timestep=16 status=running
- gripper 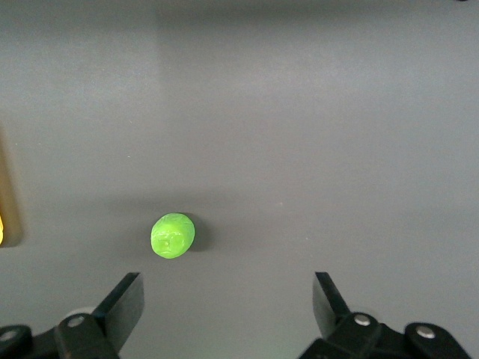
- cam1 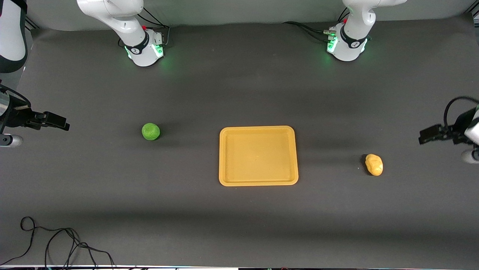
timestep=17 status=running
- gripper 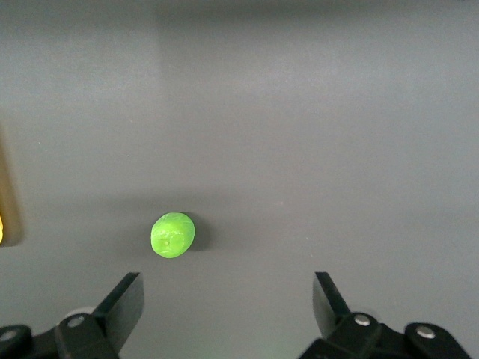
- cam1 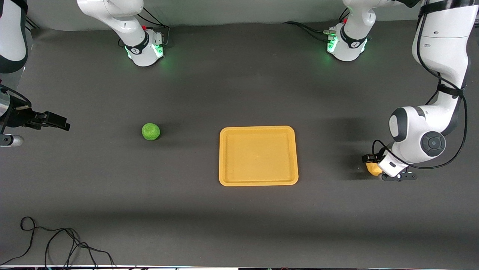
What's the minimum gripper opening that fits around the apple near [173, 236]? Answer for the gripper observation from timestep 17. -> Approx. 8.4 cm
